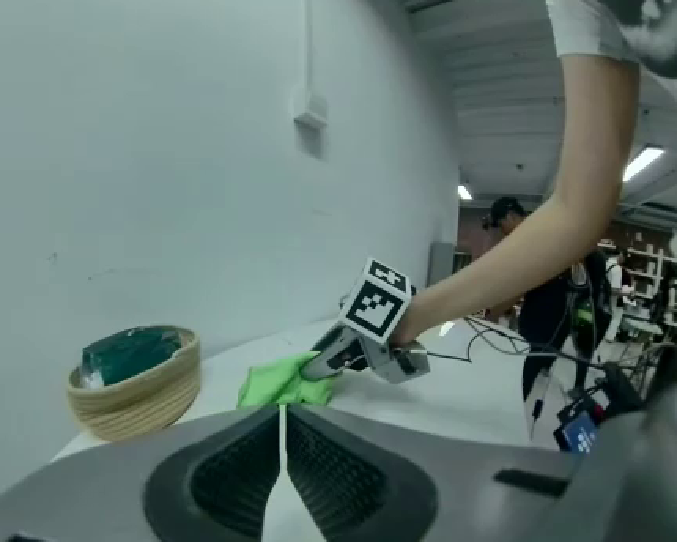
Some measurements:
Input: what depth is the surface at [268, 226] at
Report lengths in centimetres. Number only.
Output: 52.0
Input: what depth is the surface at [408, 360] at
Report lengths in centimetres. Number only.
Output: 31.4
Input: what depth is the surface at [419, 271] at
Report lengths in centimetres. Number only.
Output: 138.3
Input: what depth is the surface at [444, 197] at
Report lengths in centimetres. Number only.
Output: 169.6
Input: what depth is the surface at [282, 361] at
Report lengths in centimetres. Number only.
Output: 35.3
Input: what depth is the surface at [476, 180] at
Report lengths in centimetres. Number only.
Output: 468.1
